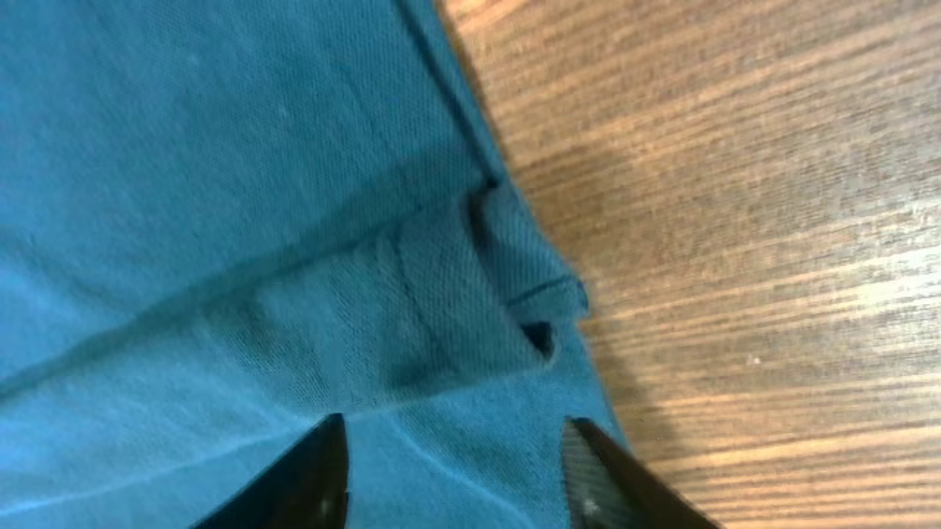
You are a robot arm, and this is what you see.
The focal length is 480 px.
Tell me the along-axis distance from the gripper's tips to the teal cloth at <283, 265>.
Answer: Around 5.3 centimetres
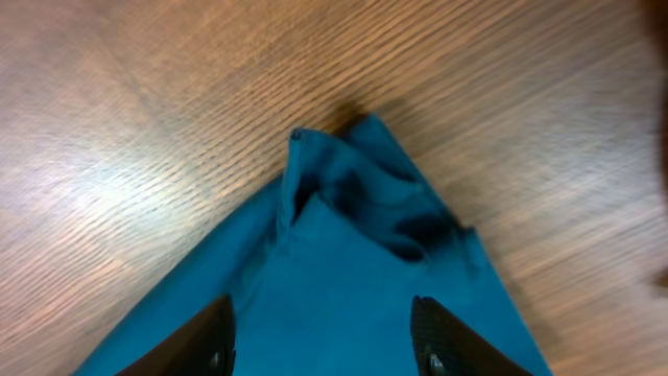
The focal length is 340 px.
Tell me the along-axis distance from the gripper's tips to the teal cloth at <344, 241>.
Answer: Around 7.6 centimetres
